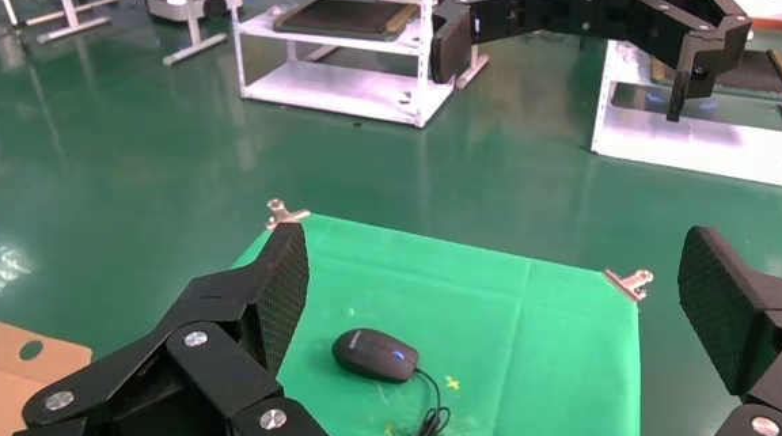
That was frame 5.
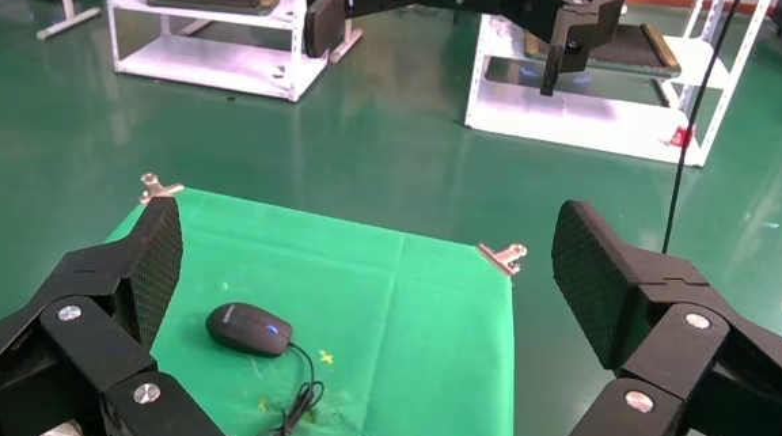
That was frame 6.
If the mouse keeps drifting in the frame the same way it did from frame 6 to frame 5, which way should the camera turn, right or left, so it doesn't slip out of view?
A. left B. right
B.
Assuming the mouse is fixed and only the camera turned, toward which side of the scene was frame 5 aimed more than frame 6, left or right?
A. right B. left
B.
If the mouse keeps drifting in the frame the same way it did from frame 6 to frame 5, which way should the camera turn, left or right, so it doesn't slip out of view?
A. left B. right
B.
